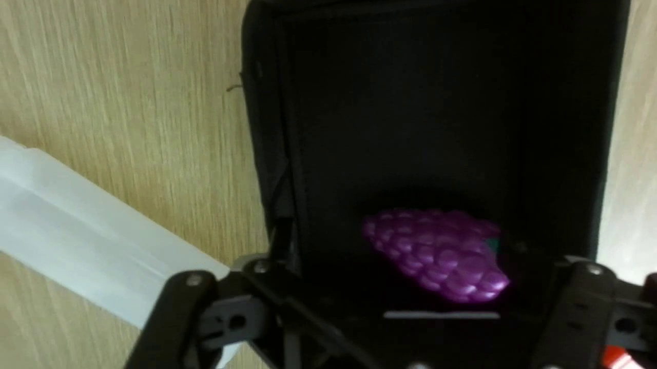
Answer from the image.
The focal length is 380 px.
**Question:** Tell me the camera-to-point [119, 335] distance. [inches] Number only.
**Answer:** 10.1

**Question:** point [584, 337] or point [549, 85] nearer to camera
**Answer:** point [584, 337]

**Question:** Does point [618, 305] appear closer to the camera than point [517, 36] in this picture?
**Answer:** Yes

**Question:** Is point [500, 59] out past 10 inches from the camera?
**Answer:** No

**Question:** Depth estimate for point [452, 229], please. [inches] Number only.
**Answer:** 7.5

